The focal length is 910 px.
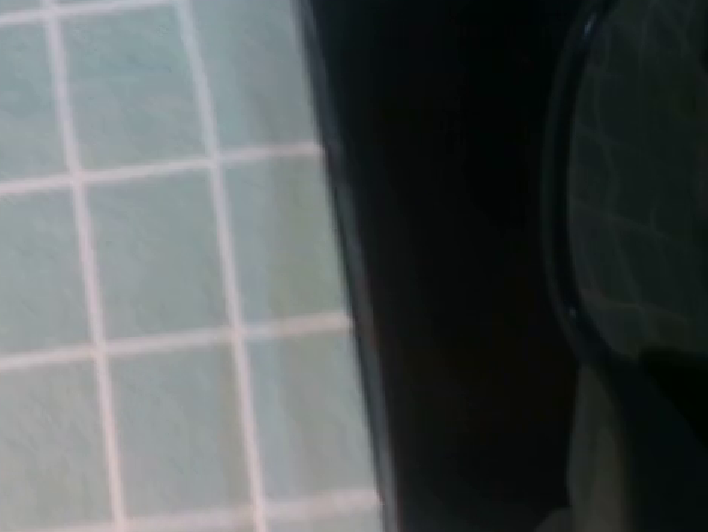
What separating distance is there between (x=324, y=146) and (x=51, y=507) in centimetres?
13.1

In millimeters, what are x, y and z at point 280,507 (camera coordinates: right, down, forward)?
(-21, 70, 263)

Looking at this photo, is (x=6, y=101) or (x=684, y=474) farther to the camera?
(x=6, y=101)

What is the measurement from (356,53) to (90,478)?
0.473ft

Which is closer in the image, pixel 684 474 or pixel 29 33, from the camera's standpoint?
pixel 684 474

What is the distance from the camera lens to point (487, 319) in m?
0.24

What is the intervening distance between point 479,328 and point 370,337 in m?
0.04

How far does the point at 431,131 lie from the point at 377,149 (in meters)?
0.01

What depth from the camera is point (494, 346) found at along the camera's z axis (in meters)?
0.24

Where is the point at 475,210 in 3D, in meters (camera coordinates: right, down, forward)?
(0.032, -0.015, 0.241)

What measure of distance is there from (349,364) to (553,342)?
62 millimetres

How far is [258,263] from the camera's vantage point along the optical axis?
270mm

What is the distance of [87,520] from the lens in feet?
0.85

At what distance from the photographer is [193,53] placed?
0.28 m

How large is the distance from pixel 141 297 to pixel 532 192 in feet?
0.38

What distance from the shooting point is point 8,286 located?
0.871 feet

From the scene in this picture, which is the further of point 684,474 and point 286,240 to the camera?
point 286,240

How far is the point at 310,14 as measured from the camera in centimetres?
26.8

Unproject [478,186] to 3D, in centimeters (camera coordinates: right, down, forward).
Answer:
(3.3, -2.1, 24.1)

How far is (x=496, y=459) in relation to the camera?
0.776ft

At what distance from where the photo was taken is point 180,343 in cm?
26.6
